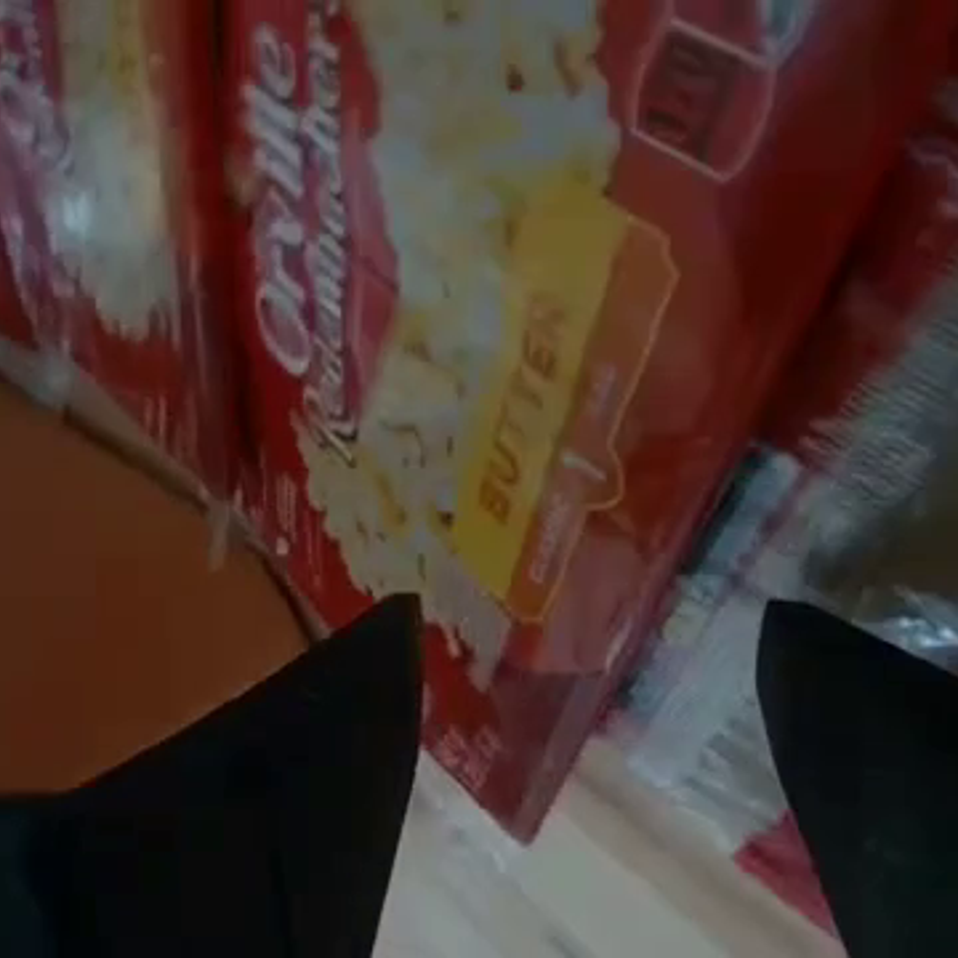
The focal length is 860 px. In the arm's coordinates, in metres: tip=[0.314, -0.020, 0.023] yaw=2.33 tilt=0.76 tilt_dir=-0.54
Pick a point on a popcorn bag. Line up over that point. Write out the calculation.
Popcorn bag: pixel (560, 182)
Where the gripper would land: (649, 602)
Offset right in the picture ≈ -0.016 m
Offset up in the picture ≈ 0.051 m
Picture right, in the arm's axes = (cos(yaw), sin(yaw)) = (cos(2.33), sin(2.33)) = (-0.688, 0.725)
Picture up, in the arm's axes = (-sin(yaw), cos(yaw)) = (-0.725, -0.688)
Move = offset right × picture right + offset up × picture up = -0.016 × (-0.688, 0.725) + 0.051 × (-0.725, -0.688) = (-0.026, -0.047) m
Goal = tip + move = (0.314, -0.020) + (-0.026, -0.047) = (0.288, -0.067) m
Length of the move = √((-0.026)² + (-0.047)²) = 0.054 m
Lined up to begin with (within 0.02 m)? 0.054 ≥ 0.02, so no
